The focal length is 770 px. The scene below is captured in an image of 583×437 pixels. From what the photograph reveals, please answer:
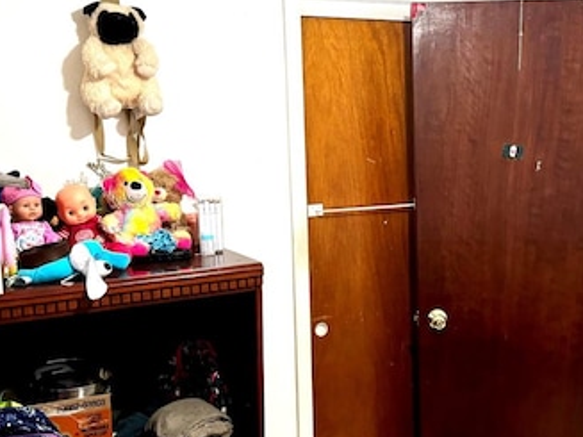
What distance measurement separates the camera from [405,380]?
9.54ft

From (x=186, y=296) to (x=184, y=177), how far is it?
0.56 meters

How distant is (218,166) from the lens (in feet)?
8.25

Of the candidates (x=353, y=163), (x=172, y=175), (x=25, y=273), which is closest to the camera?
(x=25, y=273)

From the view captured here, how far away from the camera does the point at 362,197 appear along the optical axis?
9.14ft

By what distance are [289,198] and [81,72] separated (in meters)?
0.76

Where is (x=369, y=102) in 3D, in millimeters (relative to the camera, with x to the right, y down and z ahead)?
(285, -417, 2768)

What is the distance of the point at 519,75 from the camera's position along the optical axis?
2557 mm

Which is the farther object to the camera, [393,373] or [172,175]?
[393,373]

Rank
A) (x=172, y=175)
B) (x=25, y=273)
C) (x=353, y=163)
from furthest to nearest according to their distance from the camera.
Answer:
1. (x=353, y=163)
2. (x=172, y=175)
3. (x=25, y=273)

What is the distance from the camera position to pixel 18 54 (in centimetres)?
227

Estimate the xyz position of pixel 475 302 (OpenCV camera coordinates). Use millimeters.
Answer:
(643, 294, 2653)

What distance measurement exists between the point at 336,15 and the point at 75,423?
1.56m

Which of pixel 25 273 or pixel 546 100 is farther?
pixel 546 100

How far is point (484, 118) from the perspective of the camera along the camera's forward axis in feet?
8.47

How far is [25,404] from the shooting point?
6.71ft

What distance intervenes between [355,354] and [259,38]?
3.83 ft

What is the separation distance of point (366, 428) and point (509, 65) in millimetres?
1413

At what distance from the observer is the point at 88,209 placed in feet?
6.59

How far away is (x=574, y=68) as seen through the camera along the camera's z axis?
2536mm

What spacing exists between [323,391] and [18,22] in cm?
155

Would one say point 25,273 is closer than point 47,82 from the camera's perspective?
Yes

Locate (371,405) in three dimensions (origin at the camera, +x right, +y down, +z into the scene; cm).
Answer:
(30, 70, 286)
